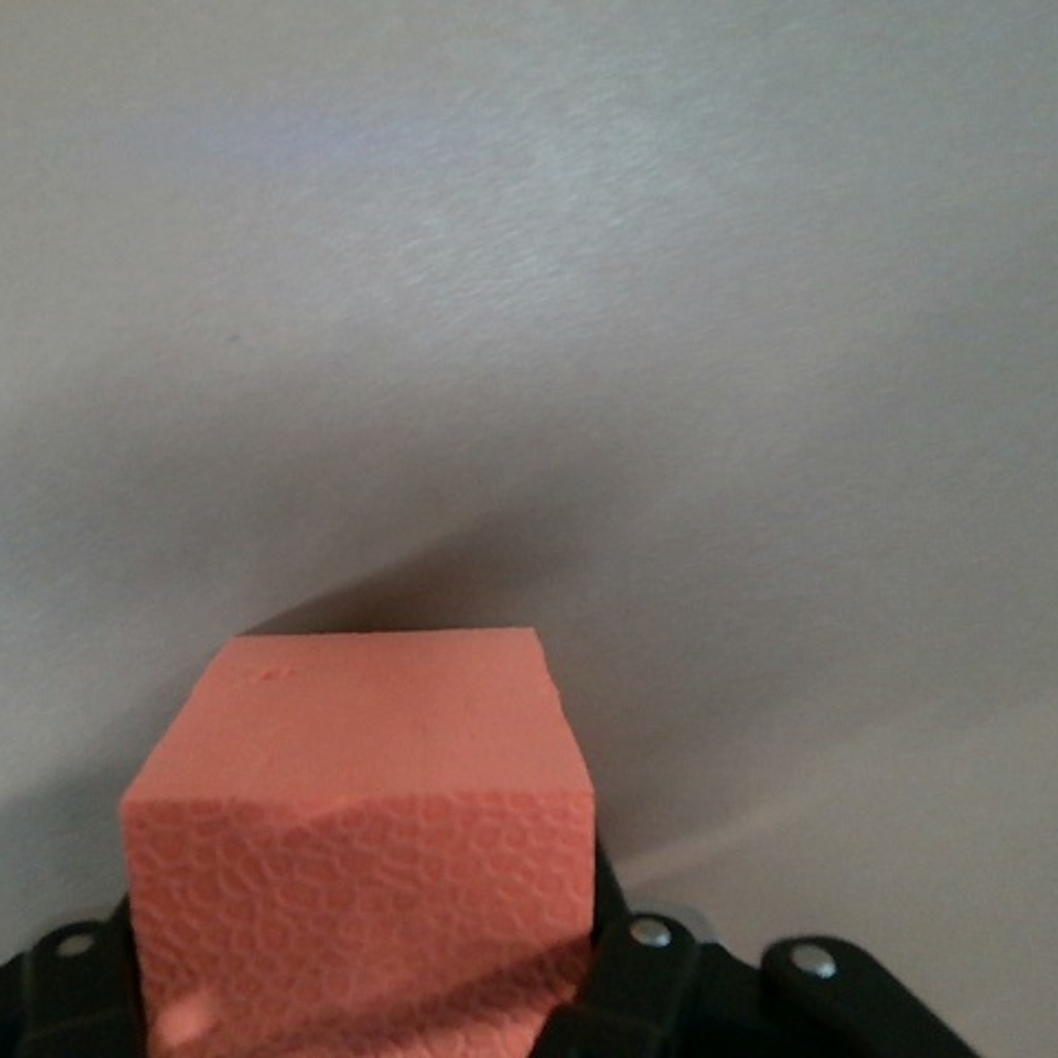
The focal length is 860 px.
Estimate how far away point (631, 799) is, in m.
0.166
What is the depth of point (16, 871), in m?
0.165
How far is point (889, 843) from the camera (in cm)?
16.9
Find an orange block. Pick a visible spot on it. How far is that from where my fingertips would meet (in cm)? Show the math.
Where the fingertips would meet: pixel (385, 843), depth ≈ 16.4 cm
Orange block: pixel (360, 810), depth ≈ 10.4 cm
Forward = object depth - fingertip depth = 10.4 - 16.4 = -6.0 cm
Right of the fingertips ≈ 0.1 cm
Down from the fingertips ≈ -2.6 cm
Total distance = √(forward² + right² + down²) = √((-6.0)² + 0.1² + (-2.6)²) = 6.5 cm
